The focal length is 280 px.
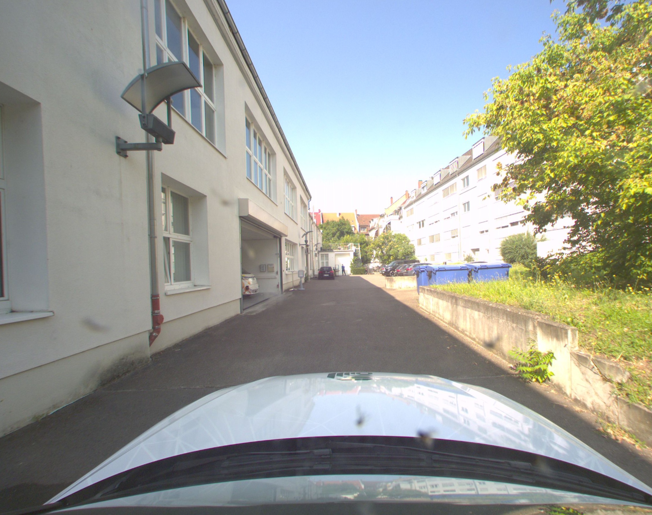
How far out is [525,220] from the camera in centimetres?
730

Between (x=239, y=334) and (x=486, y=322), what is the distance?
533 centimetres

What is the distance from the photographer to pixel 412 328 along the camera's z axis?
6.27m

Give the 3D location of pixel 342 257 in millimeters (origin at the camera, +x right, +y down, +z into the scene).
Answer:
(2878, -43, 45622)

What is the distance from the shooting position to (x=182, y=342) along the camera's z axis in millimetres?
5911

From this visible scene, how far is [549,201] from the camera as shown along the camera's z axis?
5.43 m

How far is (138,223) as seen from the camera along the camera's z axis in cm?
465

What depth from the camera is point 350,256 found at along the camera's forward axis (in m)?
45.5

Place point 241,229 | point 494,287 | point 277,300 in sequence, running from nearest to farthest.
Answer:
point 494,287, point 241,229, point 277,300

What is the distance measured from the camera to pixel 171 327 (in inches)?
219

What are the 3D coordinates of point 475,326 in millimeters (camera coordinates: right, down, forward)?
(2810, 1278, 4946)

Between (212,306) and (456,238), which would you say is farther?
(456,238)

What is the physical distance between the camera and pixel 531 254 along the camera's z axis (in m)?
17.9

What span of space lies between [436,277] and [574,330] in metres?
5.67

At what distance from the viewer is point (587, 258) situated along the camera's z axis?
210 inches

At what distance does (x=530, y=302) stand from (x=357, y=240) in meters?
53.5

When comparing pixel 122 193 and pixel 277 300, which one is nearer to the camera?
pixel 122 193

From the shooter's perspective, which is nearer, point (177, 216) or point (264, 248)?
point (177, 216)

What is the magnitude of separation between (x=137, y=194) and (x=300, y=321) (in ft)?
15.8

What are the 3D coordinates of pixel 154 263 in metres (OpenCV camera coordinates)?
(-2.95, 0.11, 5.02)

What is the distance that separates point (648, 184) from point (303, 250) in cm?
2280

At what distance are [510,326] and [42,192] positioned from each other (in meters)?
6.15

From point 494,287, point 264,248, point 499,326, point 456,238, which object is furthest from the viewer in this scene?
point 456,238
